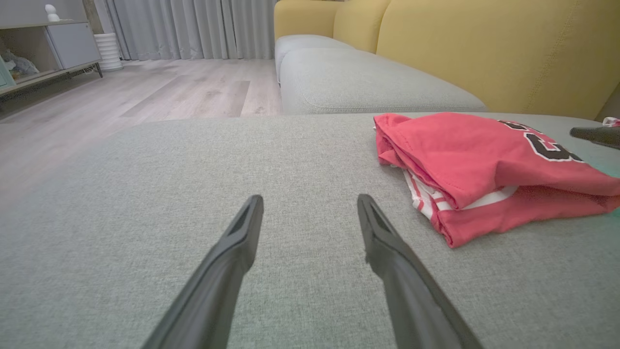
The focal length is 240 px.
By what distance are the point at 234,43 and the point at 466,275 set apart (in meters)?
3.77

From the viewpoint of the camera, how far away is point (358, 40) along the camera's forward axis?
1727 mm

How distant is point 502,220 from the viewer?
7.14 inches

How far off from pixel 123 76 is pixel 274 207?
294.9cm

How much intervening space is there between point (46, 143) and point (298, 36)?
202.7 cm

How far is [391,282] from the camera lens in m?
0.07

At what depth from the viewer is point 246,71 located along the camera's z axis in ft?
8.41

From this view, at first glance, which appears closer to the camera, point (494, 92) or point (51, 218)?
point (51, 218)

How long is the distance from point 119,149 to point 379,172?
332mm

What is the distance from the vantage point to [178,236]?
7.01 inches

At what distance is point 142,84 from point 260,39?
1799mm

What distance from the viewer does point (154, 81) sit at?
6.925 ft

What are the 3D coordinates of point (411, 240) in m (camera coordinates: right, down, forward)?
(0.077, 0.043, 0.179)

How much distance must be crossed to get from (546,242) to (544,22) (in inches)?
26.90

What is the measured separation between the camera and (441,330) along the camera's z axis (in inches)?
2.03

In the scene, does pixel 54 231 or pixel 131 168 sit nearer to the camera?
pixel 54 231

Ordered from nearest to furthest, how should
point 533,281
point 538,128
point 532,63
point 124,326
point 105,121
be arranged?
point 124,326 → point 533,281 → point 538,128 → point 532,63 → point 105,121

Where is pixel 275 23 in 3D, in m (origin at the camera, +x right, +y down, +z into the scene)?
(-0.361, -1.708, 2.454)

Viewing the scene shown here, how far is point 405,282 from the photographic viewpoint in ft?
0.21

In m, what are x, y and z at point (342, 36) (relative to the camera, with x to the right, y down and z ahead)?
(0.291, -1.350, 2.117)

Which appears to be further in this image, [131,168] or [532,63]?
[532,63]

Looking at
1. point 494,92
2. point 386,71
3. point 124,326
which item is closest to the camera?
point 124,326

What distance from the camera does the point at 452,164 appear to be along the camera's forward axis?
0.20m
